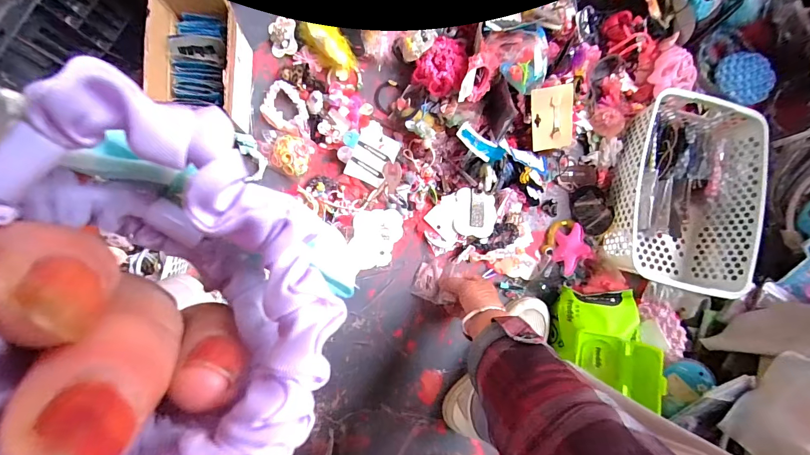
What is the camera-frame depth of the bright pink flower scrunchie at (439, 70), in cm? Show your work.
Edges: (455, 39), (431, 95)
True span across the line of sight ≈ 9.1 cm
Span in pixels = √((455 − 431)² + (95 − 39)²) = 61 px
Focal length ≈ 360 px
Distance = focal length × true span / span in pixels = 360 × 9.1 / 61 = 53.7 cm
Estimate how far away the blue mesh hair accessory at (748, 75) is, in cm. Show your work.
Edges: (714, 78), (776, 78)
True span across the line of sight ≈ 11.0 cm
Span in pixels = 776 − 714 = 62 px
Distance = focal length × true span / span in pixels = 360 × 11.0 / 62 = 63.9 cm
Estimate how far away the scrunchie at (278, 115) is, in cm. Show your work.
Edges: (283, 80), (283, 132)
True span across the line of sight ≈ 7.7 cm
Span in pixels = 132 − 80 = 52 px
Distance = focal length × true span / span in pixels = 360 × 7.7 / 52 = 53.3 cm
